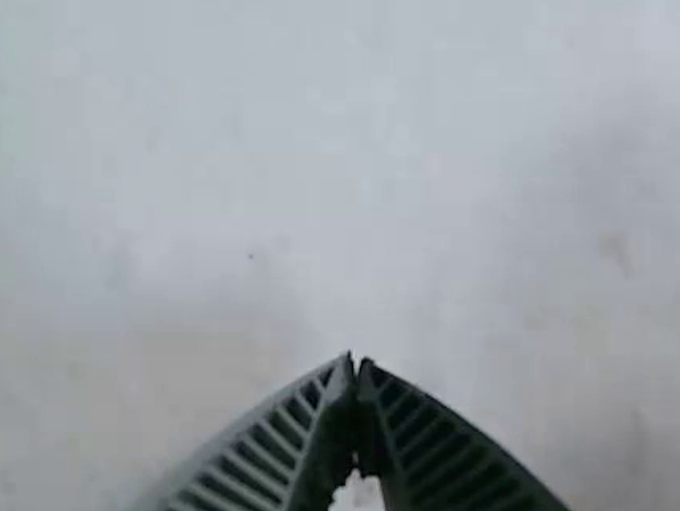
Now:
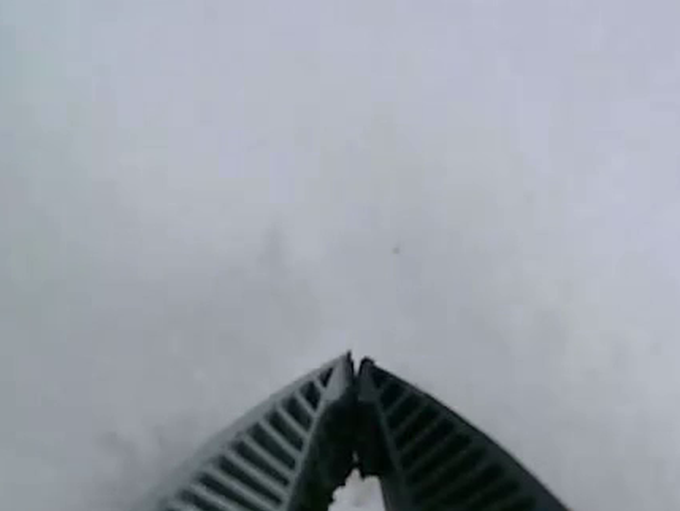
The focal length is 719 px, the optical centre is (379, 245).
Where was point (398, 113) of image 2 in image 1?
[271, 117]
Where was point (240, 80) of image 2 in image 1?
[99, 97]
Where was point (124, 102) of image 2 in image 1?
out of view
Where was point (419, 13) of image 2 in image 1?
[286, 12]
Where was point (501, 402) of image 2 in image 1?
hidden
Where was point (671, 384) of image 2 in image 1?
[578, 374]
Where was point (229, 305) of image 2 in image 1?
[102, 335]
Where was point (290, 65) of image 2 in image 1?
[153, 78]
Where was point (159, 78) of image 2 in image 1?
[12, 103]
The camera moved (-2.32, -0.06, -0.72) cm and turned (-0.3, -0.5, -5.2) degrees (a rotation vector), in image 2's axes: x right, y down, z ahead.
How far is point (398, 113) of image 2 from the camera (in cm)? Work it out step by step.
In image 1: (271, 117)
Lens distortion: small
Corrected for the turn = (271, 117) rotated by (0.3, 0.5, 5.2) degrees = (290, 104)
Parallax in x = 290 - 398 = -108 px
Pixels from centre = 290 - 379 = -89 px
Depth = (focal length * move right - pixels from centre * move ahead) / parallax = (719 * (-2.32) - (-89) * (-0.72)) / (-108) = (-1668.08 - 64.08) / (-108) = -1732.16 / (-108) = 16.0 cm
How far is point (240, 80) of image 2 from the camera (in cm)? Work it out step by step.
In image 1: (99, 97)
Lens distortion: small
Corrected for the turn = (99, 97) rotated by (0.3, 0.5, 5.2) degrees = (121, 69)
Parallax in x = 121 - 240 = -119 px
Pixels from centre = 121 - 379 = -258 px
Depth = (focal length * move right - pixels from centre * move ahead) / parallax = (719 * (-2.32) - (-258) * (-0.72)) / (-119) = (-1668.08 - 185.76) / (-119) = -1853.84 / (-119) = 15.6 cm
